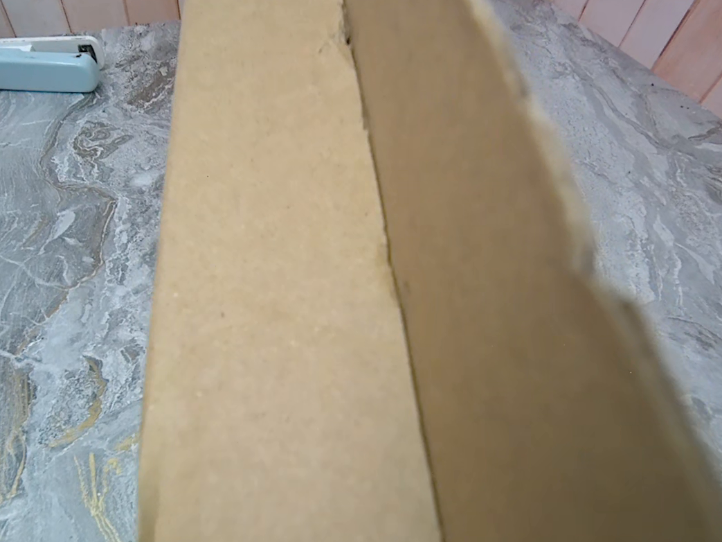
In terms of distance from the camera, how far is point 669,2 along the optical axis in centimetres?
55.4

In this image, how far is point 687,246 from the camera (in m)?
0.39

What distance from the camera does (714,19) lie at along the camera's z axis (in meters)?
0.52

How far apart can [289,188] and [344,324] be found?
0.104 ft

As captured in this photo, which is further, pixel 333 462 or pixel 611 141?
pixel 611 141

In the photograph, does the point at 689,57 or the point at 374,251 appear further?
the point at 689,57

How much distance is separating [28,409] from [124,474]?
6.8 centimetres

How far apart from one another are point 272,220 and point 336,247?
0.046 feet

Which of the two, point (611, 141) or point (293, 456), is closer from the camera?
point (293, 456)

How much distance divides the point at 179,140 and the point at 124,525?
0.629 feet

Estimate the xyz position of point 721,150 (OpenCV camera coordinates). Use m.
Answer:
(0.325, -0.101, 0.485)

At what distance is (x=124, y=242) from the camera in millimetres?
316

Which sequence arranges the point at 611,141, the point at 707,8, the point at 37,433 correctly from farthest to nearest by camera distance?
the point at 707,8 → the point at 611,141 → the point at 37,433

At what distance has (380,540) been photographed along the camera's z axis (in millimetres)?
65

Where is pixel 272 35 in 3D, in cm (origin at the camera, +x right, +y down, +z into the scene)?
(-2.5, -5.9, 12.6)

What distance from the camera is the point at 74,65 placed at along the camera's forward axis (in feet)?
1.33

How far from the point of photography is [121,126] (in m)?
0.40

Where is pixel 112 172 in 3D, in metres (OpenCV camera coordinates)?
(-0.203, -0.074, 0.359)

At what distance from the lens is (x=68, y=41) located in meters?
0.42

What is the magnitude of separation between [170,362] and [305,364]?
0.02 meters

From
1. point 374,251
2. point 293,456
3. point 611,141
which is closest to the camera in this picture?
point 293,456

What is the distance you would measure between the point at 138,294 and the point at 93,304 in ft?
0.09

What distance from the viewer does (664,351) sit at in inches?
12.83
